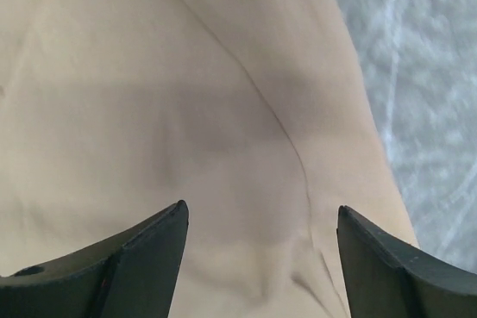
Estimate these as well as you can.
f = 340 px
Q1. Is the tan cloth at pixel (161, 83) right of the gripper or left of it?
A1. The tan cloth at pixel (161, 83)? left.

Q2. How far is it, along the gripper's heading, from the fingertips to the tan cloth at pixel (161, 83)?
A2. 2.4 inches.

